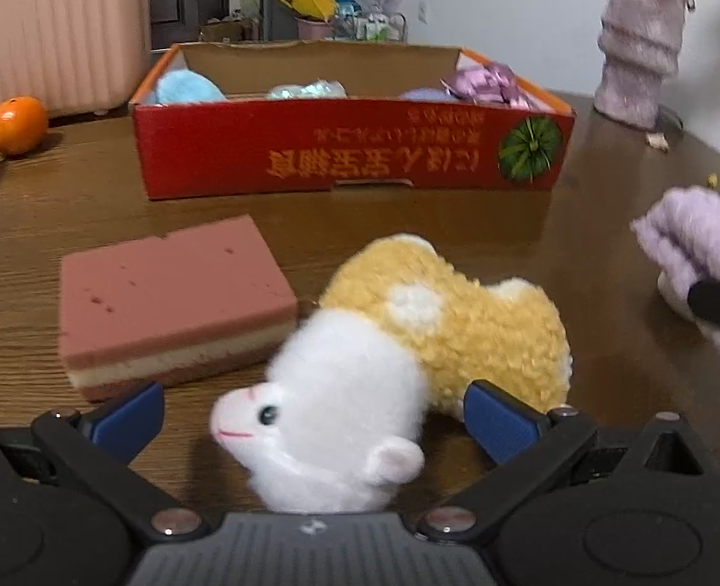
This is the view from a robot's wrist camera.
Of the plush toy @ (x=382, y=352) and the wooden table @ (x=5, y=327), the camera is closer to the plush toy.
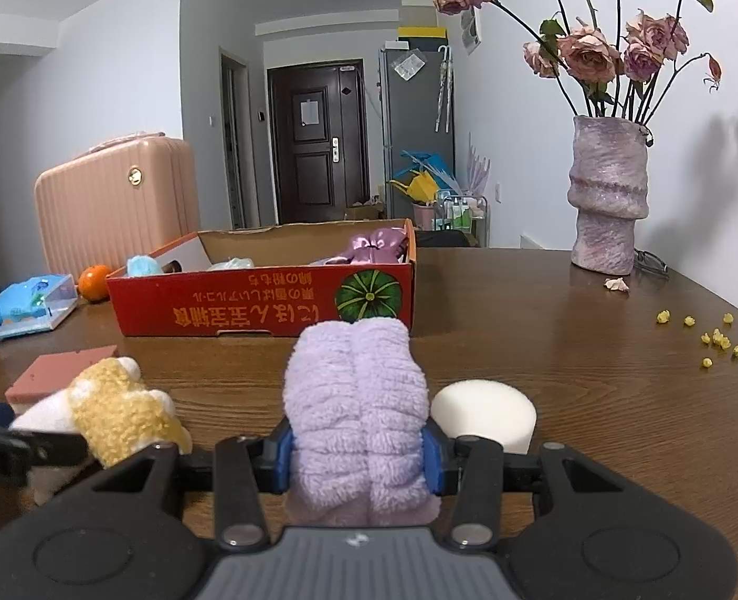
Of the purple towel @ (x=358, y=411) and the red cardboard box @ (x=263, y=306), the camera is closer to the purple towel.
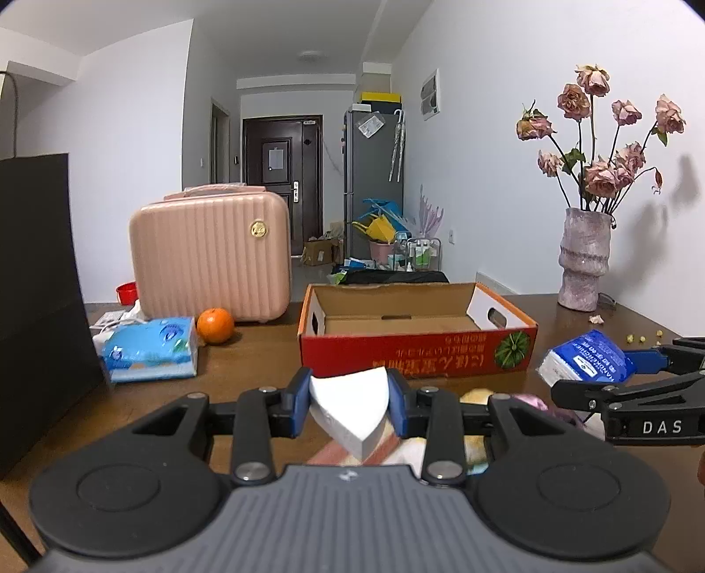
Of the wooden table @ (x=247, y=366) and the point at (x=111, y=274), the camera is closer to the wooden table @ (x=247, y=366).
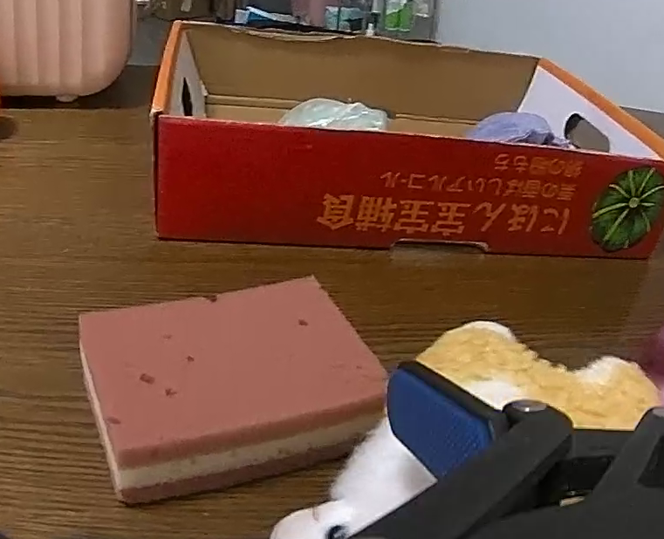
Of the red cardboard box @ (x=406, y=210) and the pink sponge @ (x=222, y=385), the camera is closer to the pink sponge.
